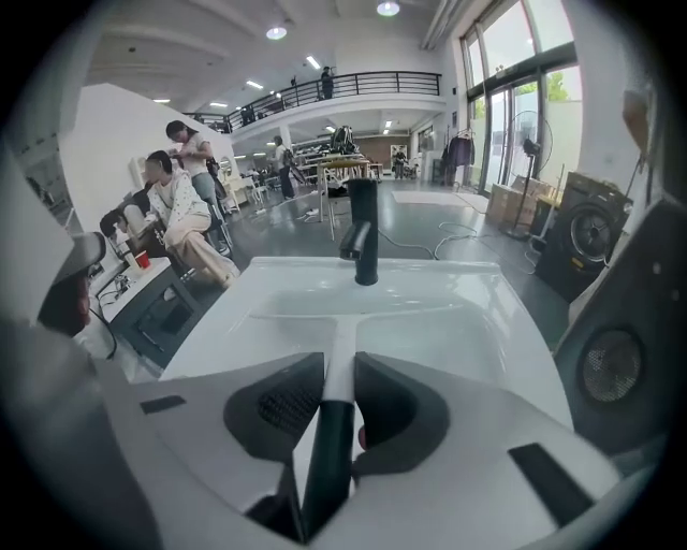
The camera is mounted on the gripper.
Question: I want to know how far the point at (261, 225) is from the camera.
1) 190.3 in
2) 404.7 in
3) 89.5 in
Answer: 3

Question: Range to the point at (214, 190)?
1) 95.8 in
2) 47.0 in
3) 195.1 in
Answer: 2

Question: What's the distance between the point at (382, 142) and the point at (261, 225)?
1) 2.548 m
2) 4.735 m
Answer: 2

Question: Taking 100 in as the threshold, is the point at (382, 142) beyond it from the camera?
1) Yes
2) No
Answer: 1

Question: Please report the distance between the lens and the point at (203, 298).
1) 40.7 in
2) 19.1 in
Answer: 1

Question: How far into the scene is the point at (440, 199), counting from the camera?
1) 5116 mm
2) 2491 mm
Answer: 2

